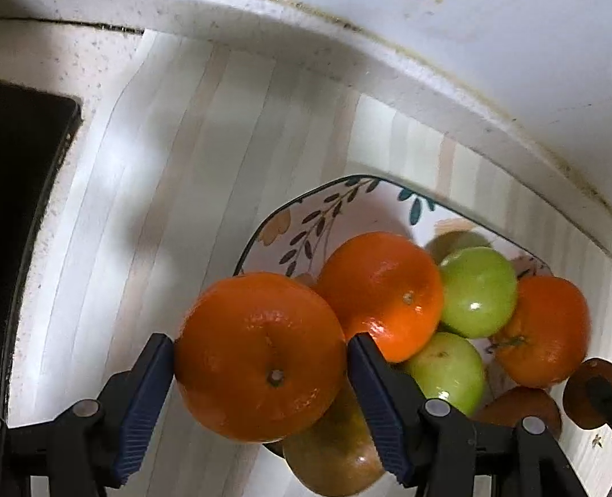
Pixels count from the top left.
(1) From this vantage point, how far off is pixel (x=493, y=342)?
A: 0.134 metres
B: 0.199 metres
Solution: B
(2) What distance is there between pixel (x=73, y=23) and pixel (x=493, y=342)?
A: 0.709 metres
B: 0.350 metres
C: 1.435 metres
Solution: B
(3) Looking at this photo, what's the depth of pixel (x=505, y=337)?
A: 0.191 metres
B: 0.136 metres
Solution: A
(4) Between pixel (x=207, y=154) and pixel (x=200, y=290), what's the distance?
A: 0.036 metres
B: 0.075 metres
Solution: B
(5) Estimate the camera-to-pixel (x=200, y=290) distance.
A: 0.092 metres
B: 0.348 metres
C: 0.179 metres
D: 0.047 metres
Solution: C
